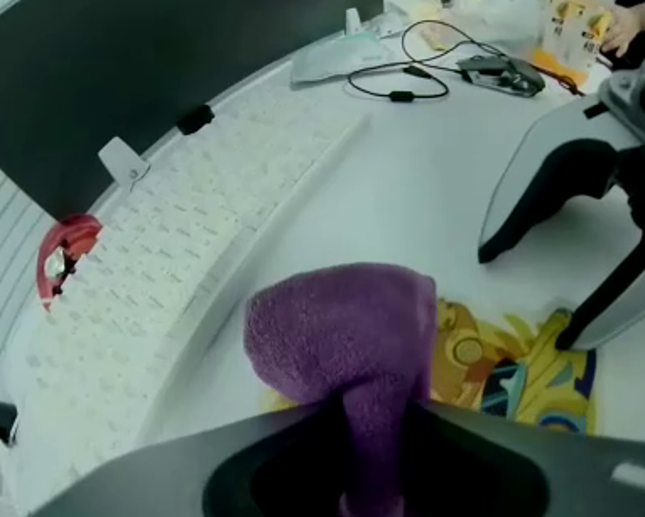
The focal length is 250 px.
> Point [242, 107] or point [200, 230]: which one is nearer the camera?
Point [200, 230] is in front.
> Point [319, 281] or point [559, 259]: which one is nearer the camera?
Point [319, 281] is in front.
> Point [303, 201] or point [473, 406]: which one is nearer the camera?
Point [473, 406] is in front.
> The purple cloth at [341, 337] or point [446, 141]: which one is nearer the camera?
The purple cloth at [341, 337] is in front.
